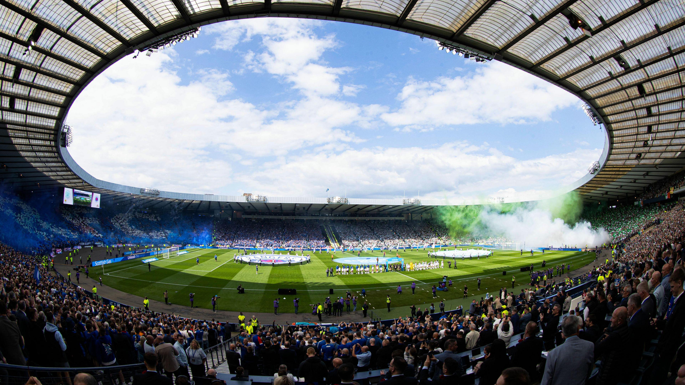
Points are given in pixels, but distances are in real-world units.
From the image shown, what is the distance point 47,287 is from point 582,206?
8895 cm

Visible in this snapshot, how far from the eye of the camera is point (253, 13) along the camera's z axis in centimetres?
1503

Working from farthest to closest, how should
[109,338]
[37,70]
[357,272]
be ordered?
[357,272] > [37,70] > [109,338]

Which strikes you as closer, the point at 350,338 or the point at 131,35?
the point at 350,338

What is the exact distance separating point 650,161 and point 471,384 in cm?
5605

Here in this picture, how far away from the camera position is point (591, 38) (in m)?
18.2

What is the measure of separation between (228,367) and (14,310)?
18.9ft

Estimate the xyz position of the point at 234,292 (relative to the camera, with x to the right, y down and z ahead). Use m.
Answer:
(-9.09, 8.40, 27.61)

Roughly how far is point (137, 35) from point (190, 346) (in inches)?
681

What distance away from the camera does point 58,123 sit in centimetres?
2917

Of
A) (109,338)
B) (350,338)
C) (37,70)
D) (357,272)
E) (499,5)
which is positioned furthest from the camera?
(357,272)

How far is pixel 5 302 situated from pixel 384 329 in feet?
42.2

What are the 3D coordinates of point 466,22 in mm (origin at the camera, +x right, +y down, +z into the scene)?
(5849, -8079, 15500)

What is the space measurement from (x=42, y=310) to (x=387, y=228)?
72.2m

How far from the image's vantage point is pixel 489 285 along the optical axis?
29.5m

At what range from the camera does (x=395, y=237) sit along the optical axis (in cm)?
7412

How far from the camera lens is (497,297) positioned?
23.8m

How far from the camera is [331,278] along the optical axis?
33.9m

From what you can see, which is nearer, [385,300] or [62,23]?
[62,23]

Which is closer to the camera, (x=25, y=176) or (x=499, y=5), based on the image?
(x=499, y=5)

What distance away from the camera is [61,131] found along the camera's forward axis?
102 ft

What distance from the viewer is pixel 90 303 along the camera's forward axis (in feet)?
58.7

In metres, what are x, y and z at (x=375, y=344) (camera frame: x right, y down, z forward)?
(0.88, 4.03, 8.65)
